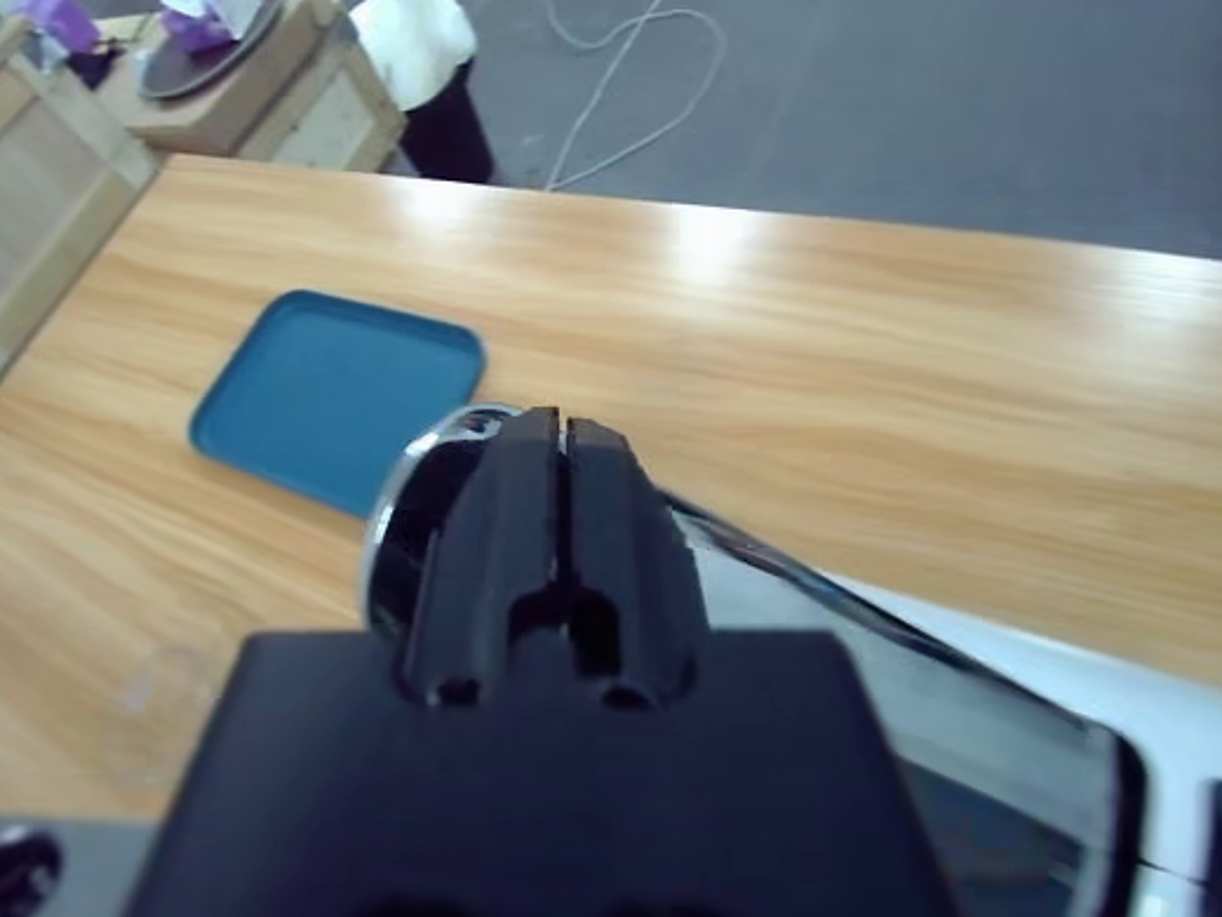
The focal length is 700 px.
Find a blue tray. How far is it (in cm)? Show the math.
Location: (330, 382)
Opposite edges: (299, 490), (372, 306)
Size in the image = sqrt((372 - 299)**2 + (490 - 306)**2) = 198 px
Physical size ~ 16.5 cm
Distance from the camera = focal length * physical size / size in the image = 700 * 16.5 / 198 = 58.3 cm
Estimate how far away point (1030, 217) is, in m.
1.305
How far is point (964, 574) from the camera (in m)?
0.367
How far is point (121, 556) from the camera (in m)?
0.552
